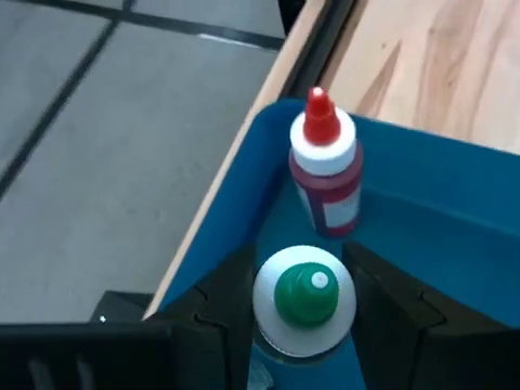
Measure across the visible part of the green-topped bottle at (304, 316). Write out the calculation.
True span ≈ 2.8 cm
Opposite edges: (304, 246), (304, 356)
Apparent span = 356 − 246 = 110 px
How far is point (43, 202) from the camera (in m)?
1.41
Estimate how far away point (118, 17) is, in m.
1.75
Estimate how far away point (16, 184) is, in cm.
147.9
